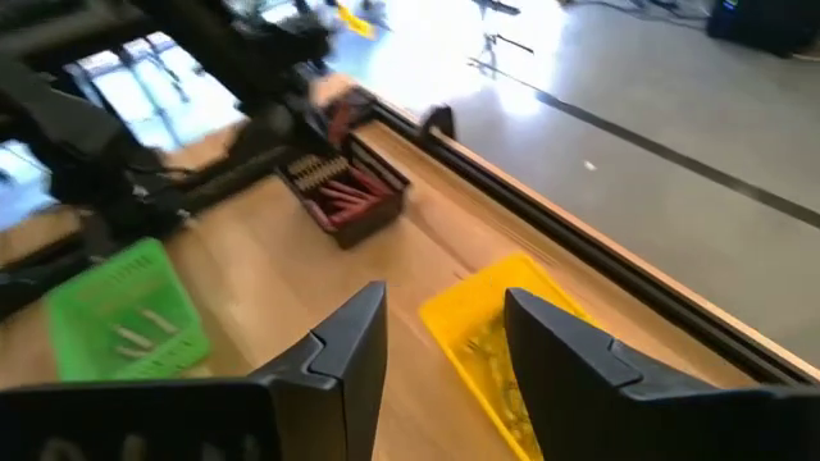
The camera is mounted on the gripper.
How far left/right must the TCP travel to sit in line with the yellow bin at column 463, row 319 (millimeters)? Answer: It comes to 31 millimeters to the right.
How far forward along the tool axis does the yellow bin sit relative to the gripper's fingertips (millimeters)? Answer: It's 235 millimeters.
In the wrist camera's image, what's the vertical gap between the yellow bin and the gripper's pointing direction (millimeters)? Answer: About 156 millimeters down.
